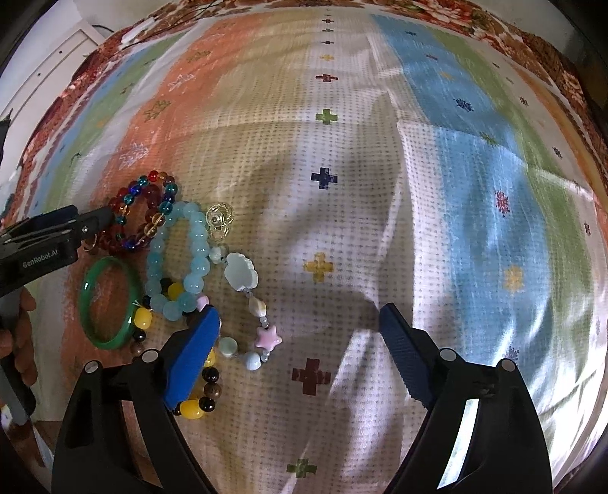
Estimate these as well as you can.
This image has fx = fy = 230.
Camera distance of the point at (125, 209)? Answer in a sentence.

From where the picture was taken, the point at (125, 209) is about 146 mm away.

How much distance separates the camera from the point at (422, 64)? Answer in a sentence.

Along the camera's viewing axis, the point at (422, 64) is 188 mm out.

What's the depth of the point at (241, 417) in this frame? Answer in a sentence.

From the look of it, the point at (241, 417) is 100 mm from the camera.

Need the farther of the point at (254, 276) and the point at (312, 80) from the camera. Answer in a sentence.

Between the point at (312, 80) and the point at (254, 276), the one that lies farther from the camera is the point at (312, 80).

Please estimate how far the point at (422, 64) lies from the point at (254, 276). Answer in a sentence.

The segment joining the point at (422, 64) and the point at (254, 276) has a length of 300 mm.

